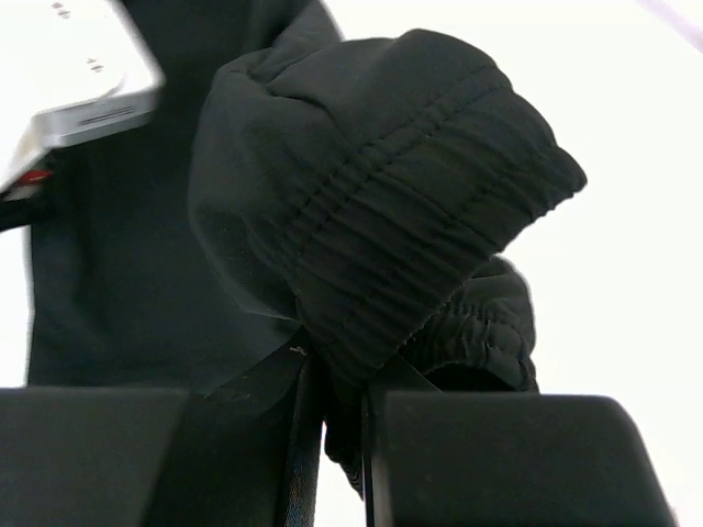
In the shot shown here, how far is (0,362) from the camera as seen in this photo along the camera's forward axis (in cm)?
27.4

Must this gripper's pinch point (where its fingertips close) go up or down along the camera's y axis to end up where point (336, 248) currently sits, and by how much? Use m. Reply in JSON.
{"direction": "up", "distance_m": 0.022}

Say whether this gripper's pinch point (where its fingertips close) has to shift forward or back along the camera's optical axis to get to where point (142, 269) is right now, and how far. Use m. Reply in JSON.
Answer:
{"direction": "forward", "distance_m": 0.141}

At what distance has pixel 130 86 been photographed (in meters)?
0.154

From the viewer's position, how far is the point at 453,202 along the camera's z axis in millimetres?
92

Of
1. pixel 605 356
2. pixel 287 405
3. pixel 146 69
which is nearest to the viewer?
pixel 287 405

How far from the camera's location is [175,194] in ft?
0.951

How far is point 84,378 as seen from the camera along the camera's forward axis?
0.946 feet

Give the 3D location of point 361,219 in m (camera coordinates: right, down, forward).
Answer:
(0.000, -0.009, 0.094)

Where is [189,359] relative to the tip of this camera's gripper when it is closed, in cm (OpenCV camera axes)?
(-11.5, 5.1, 15.2)

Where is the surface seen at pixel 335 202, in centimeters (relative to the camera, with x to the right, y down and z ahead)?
(-0.6, -1.3, 9.8)

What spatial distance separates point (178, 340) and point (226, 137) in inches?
8.63

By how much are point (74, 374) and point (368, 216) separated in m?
0.288

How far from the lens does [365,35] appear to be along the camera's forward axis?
306 mm

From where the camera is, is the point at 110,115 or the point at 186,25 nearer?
the point at 110,115

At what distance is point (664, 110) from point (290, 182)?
40.2 cm

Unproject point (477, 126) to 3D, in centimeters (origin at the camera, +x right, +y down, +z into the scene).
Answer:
(2.5, -2.9, 9.3)

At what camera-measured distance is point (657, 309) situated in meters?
0.395

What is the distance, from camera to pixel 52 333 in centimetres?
28.0

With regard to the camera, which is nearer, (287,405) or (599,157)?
(287,405)

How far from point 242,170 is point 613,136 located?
360mm

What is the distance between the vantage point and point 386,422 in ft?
0.108

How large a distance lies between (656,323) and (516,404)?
45.1cm

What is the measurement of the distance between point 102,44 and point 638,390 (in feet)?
1.576

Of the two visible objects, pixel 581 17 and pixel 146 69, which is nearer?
pixel 146 69

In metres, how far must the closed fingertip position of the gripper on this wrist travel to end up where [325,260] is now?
0.055

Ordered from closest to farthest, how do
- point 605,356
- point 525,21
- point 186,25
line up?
point 186,25 → point 525,21 → point 605,356
